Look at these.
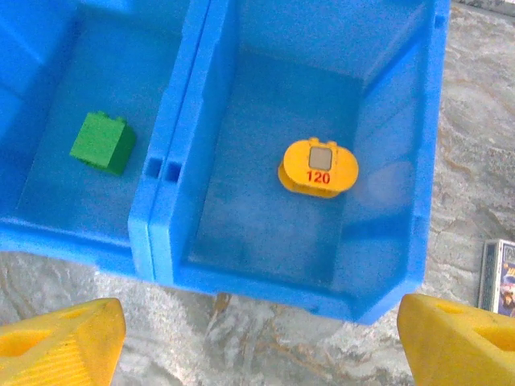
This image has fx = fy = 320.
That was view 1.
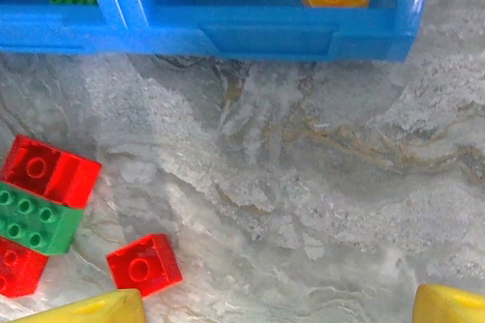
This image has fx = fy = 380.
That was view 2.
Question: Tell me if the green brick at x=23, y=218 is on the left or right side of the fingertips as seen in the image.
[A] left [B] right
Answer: [A]

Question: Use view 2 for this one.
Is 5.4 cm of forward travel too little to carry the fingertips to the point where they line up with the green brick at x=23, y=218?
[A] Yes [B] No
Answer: [A]

